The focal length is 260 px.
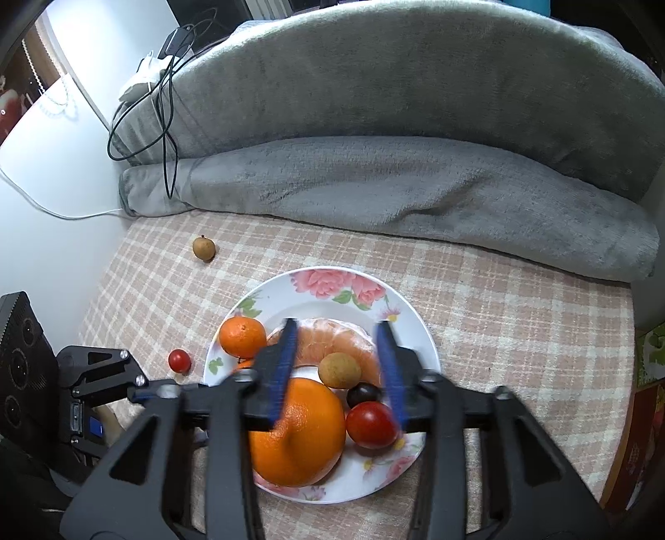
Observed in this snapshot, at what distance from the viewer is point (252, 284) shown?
0.25 metres

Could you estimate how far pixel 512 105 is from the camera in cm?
13.0

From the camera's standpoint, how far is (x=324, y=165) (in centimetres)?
23.2

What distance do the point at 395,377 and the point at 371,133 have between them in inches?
8.25

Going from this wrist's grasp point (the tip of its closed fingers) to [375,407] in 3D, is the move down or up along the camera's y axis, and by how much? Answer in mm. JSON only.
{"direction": "down", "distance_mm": 48}

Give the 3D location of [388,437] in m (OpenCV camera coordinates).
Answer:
(0.031, 0.100, 0.119)

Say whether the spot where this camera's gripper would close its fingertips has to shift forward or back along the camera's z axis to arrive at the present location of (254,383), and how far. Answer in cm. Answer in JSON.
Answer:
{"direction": "back", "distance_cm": 5.7}

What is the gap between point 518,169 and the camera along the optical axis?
154 mm

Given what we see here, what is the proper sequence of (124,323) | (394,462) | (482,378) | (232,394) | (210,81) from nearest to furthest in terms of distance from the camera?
1. (232,394)
2. (394,462)
3. (482,378)
4. (210,81)
5. (124,323)

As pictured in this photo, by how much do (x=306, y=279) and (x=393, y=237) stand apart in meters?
0.09

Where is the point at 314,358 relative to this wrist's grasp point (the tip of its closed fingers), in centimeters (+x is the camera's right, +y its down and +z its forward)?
(-1.5, 3.4, 5.0)

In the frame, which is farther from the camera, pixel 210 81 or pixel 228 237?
pixel 228 237

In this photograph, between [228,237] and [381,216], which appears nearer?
[381,216]

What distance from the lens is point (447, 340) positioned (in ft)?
0.58

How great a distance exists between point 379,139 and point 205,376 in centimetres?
24.9

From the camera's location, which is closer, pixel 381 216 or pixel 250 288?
pixel 381 216

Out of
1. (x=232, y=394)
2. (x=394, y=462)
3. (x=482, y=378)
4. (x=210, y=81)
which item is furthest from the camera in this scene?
(x=210, y=81)

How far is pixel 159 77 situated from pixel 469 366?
55.4cm

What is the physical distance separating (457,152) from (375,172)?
75 millimetres

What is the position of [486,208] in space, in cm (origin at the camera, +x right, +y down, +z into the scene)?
(12.4, -4.3, 17.8)

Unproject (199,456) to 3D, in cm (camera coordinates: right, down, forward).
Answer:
(-12.7, 18.4, 16.4)

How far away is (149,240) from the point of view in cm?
35.9

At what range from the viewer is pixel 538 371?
0.452 feet

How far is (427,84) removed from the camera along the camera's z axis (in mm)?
150

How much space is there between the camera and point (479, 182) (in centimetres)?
17.2

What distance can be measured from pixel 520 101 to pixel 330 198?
0.643 ft

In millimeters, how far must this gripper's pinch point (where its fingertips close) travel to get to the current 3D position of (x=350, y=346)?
40
